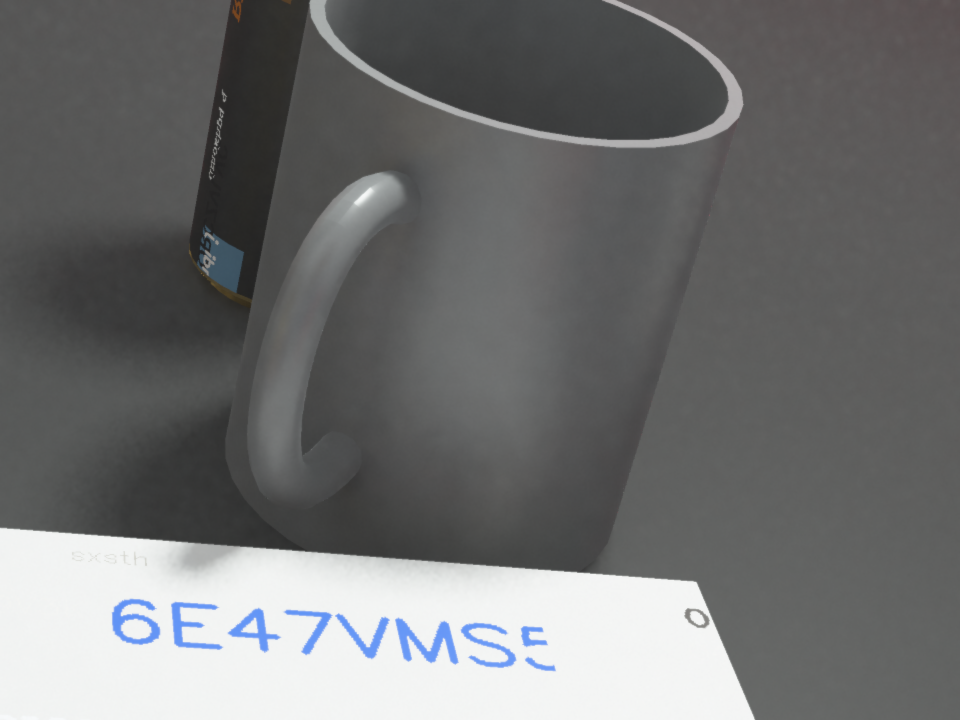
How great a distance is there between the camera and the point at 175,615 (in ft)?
1.207

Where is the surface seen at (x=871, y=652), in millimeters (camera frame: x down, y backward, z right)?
(63, -451, 84)

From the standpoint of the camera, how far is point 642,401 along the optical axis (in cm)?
43.7

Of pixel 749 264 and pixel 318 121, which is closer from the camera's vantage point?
pixel 318 121

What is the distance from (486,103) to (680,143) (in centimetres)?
8.7

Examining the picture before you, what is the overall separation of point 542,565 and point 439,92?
0.358 ft

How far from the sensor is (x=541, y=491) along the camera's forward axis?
42.7 cm

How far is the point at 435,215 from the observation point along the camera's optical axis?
1.291 feet

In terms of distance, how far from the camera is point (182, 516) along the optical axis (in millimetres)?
437

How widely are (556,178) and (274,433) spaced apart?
0.230 feet

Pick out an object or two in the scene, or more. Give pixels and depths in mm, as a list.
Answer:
- mug [473, 275]: 398 mm

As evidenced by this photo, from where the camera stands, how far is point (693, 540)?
473mm

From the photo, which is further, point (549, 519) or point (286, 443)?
point (549, 519)

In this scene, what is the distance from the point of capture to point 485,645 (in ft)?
1.248

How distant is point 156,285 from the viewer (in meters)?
0.519

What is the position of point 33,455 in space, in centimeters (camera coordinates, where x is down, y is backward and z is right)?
(2.0, -44.4, -9.5)

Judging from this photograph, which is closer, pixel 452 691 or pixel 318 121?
pixel 452 691

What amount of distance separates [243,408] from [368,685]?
10.0cm
